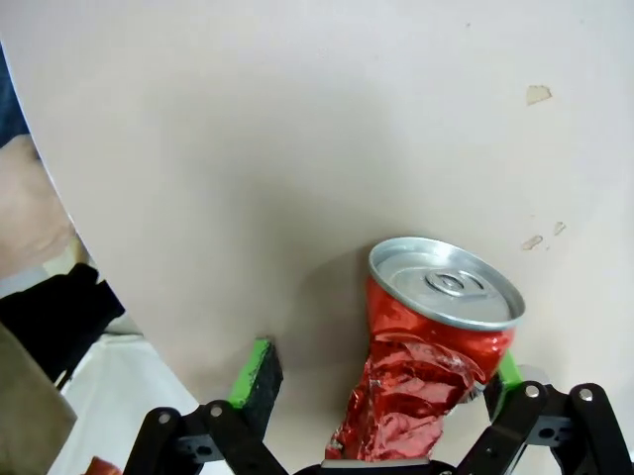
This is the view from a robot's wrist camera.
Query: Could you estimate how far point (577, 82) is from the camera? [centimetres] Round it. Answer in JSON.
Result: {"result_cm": 10}
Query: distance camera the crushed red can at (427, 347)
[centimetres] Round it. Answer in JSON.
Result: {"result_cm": 9}
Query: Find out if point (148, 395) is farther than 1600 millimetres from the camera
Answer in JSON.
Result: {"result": false}
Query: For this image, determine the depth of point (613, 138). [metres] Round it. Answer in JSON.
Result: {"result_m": 0.11}
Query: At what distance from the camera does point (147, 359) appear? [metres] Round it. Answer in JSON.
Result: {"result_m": 1.15}
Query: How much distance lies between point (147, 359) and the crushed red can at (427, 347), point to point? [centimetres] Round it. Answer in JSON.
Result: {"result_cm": 130}
